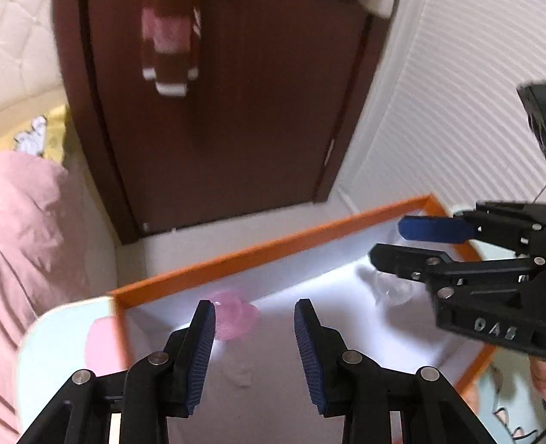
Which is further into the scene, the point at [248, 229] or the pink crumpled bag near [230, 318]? The point at [248, 229] is farther.
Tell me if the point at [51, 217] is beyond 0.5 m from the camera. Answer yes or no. no
